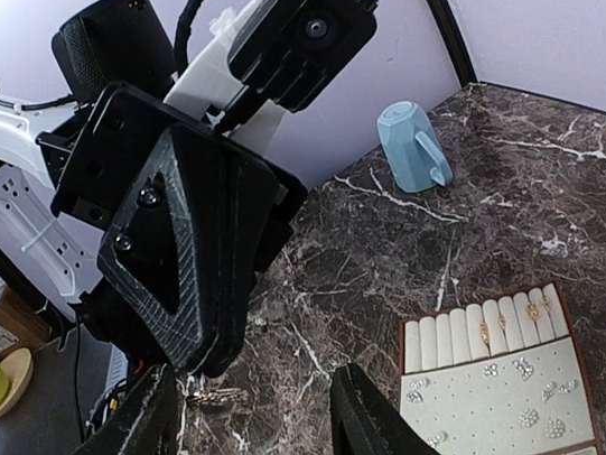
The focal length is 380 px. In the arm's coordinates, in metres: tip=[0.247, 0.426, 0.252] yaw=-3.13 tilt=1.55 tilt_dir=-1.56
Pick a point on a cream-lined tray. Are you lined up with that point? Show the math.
Cream-lined tray: at (493, 386)
Going straight down, the gripper lands at: (254, 383)
Error right in the picture: about 0.086 m
Error up in the picture: about 0.075 m
Picture right, in the arm's axes = (cos(yaw), sin(yaw)) = (cos(-3.13), sin(-3.13)) = (-1.000, -0.012)
Picture up, in the arm's axes = (-sin(yaw), cos(yaw)) = (0.012, -1.000)
Move = error right * picture right + error up * picture up = 0.086 * (-1.000, -0.012) + 0.075 * (0.012, -1.000) = (-0.085, -0.076) m
Goal = tip + move = (0.247, 0.426) + (-0.085, -0.076) = (0.162, 0.350) m
Length of the move = sqrt((-0.085)^2 + (-0.076)^2) = 0.114 m
Lined up (within 0.02 m)? 0.114 >= 0.02, so no
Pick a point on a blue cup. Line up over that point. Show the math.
Blue cup: at (411, 145)
Going straight down, the gripper lands at: (254, 383)
Error right in the picture: about 0.144 m
Error up in the picture: about 0.385 m
Picture right, in the arm's axes = (cos(yaw), sin(yaw)) = (cos(-3.13), sin(-3.13)) = (-1.000, -0.012)
Picture up, in the arm's axes = (-sin(yaw), cos(yaw)) = (0.012, -1.000)
Move = error right * picture right + error up * picture up = 0.144 * (-1.000, -0.012) + 0.385 * (0.012, -1.000) = (-0.139, -0.387) m
Goal = tip + move = (0.247, 0.426) + (-0.139, -0.387) = (0.108, 0.039) m
Length of the move = sqrt((-0.139)^2 + (-0.387)^2) = 0.411 m
Lined up before moving (within 0.02 m)? 0.411 >= 0.02, so no
